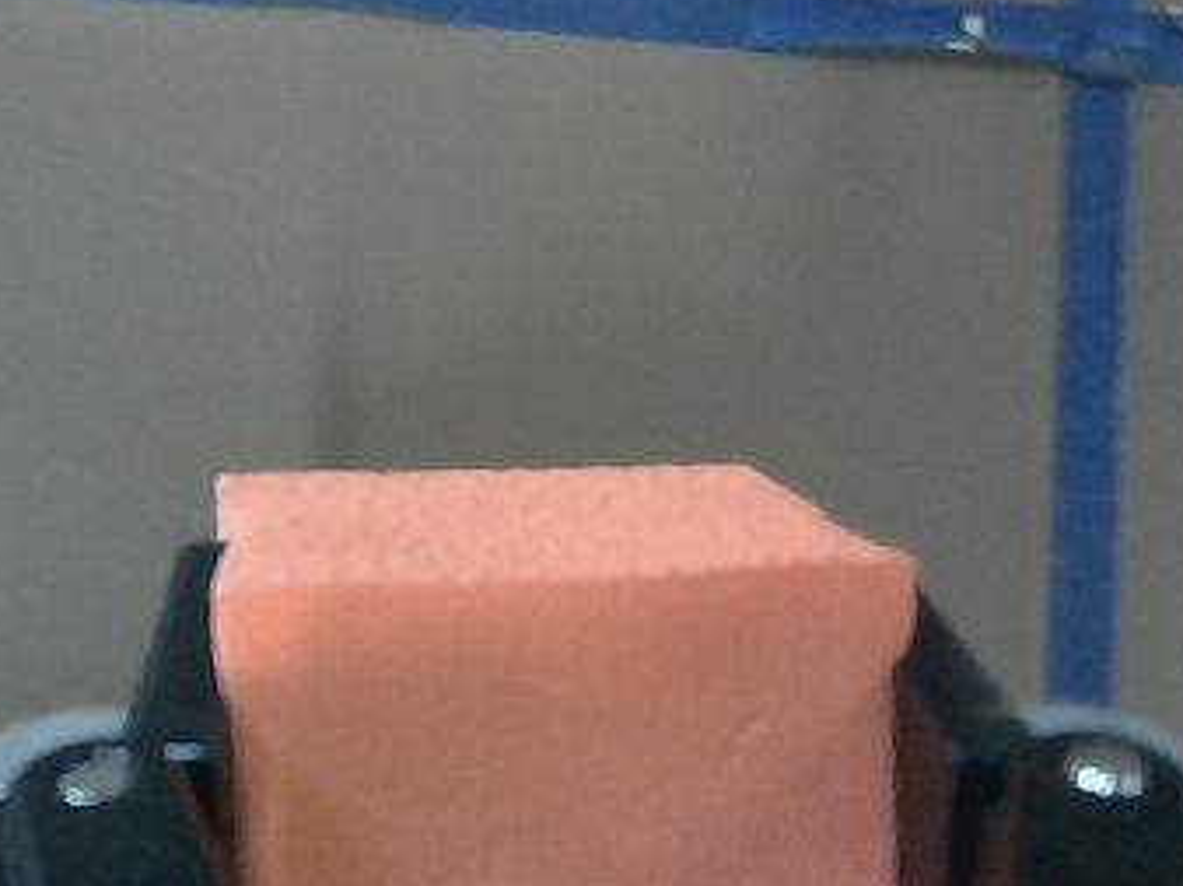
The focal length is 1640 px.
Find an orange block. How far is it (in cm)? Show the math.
Position in the image: (558, 716)
Edges: (235, 789), (889, 777)
Apparent span = sqrt((889 - 235)**2 + (789 - 777)**2) = 654 px
True span ~ 5.0 cm
Depth = focal length * true span / apparent span = 1640 * 5.0 / 654 = 12.5 cm
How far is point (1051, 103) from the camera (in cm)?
23.1
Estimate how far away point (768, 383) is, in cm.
22.7
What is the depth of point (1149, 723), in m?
0.229
